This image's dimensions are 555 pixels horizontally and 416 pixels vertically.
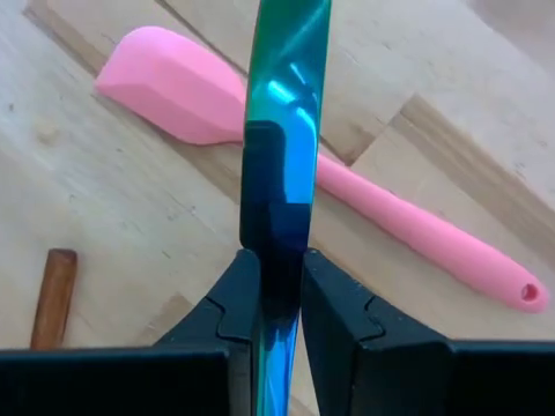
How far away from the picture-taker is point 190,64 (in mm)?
157

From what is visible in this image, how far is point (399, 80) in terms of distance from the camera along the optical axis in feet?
0.543

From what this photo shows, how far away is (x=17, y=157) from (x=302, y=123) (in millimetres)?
133

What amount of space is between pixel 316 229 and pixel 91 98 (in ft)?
0.369

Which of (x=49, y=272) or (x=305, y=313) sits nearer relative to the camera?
(x=305, y=313)

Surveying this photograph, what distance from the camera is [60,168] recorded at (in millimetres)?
157

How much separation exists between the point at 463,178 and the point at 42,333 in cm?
18.8

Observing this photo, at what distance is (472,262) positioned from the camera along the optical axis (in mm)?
159

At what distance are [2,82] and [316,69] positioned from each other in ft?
0.476

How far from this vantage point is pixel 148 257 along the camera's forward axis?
157 millimetres

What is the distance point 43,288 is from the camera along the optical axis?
0.151 metres

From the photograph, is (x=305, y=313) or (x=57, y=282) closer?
(x=305, y=313)

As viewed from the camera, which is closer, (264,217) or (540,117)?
(264,217)

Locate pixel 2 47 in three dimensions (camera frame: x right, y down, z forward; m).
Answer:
(-0.122, -0.071, 0.157)

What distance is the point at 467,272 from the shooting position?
0.160 metres

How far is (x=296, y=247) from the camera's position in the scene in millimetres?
101

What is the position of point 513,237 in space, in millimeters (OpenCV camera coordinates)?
(99, 12, 165)

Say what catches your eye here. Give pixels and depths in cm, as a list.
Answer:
- pink spatula (229,109): 15.7 cm
